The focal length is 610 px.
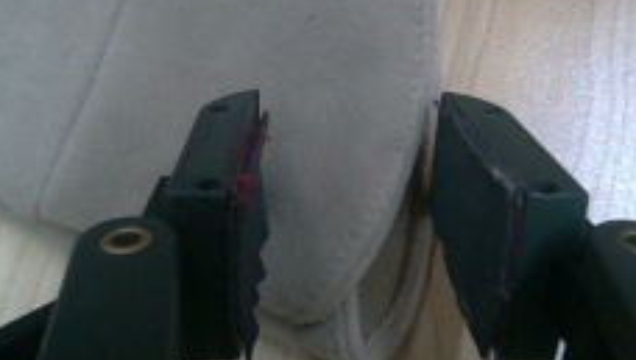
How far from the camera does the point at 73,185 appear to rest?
4.03 inches

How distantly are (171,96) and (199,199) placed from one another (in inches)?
1.62

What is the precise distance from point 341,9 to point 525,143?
0.04 m

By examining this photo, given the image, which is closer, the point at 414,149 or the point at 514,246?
the point at 514,246

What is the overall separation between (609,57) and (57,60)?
0.351 ft

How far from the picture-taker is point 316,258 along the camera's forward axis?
93 mm

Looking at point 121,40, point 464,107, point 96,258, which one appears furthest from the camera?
point 121,40

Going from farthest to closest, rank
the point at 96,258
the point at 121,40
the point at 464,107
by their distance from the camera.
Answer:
the point at 121,40 → the point at 464,107 → the point at 96,258

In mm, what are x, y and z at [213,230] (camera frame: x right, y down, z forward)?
(-12, 6, 70)

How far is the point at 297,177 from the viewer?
0.10 meters

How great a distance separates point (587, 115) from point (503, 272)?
0.06 m

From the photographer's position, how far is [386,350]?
0.354 ft

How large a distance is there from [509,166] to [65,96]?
0.08 meters

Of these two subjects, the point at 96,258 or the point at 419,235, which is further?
the point at 419,235

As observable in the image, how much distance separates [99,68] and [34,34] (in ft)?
0.06

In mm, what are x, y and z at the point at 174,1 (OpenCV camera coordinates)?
(-27, -33, 109)

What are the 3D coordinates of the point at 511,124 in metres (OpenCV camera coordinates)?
(0.027, -0.008, 0.085)

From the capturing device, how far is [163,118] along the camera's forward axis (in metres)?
0.10

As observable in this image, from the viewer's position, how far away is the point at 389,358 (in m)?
0.11

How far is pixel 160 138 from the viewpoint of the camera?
10.2 centimetres

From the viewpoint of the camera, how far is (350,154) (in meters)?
0.10

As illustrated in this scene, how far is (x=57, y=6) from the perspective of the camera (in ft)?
0.38

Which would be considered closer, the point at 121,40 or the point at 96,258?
the point at 96,258
